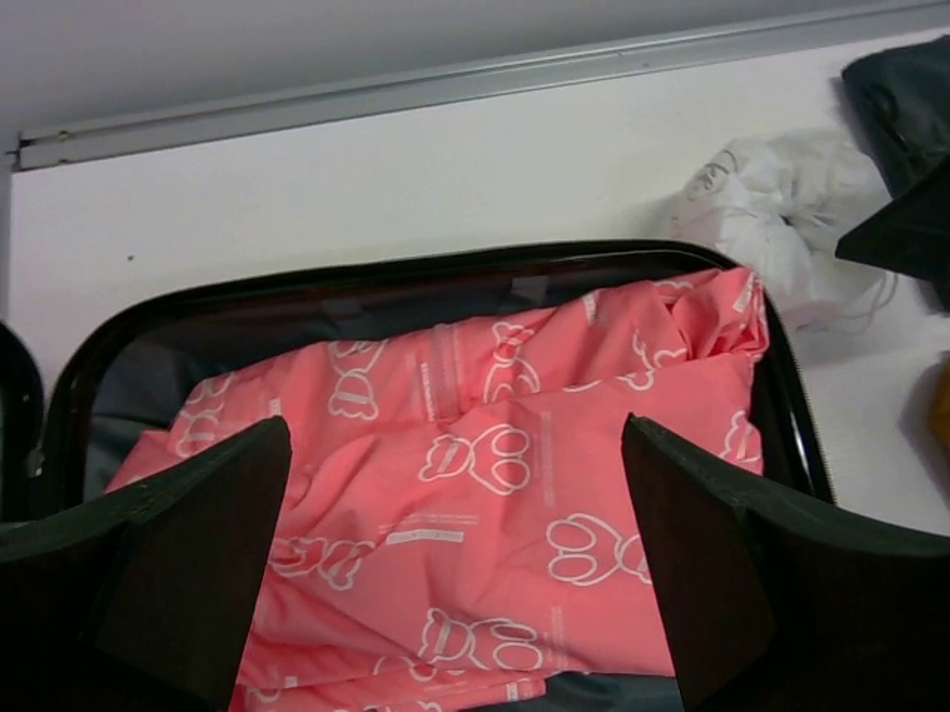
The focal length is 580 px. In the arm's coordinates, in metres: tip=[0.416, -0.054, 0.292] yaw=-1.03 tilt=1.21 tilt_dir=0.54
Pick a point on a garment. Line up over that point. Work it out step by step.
Garment: pixel (460, 565)
Spot straight below the gripper: (468, 501)
Error right in the picture ≈ -0.004 m
Error up in the picture ≈ -0.034 m
Picture right, in the arm's axes = (cos(yaw), sin(yaw)) = (cos(-1.03), sin(-1.03)) = (0.515, -0.857)
Picture up, in the arm's axes = (-sin(yaw), cos(yaw)) = (0.857, 0.515)
Move = error right × picture right + error up × picture up = -0.004 × (0.515, -0.857) + (-0.034) × (0.857, 0.515) = (-0.031, -0.014) m
Goal = tip + move = (0.416, -0.054) + (-0.031, -0.014) = (0.385, -0.068) m
Length of the move = √((-0.031)² + (-0.014)²) = 0.034 m
Lined up before moving (within 0.02 m)? 0.034 ≥ 0.02, so no
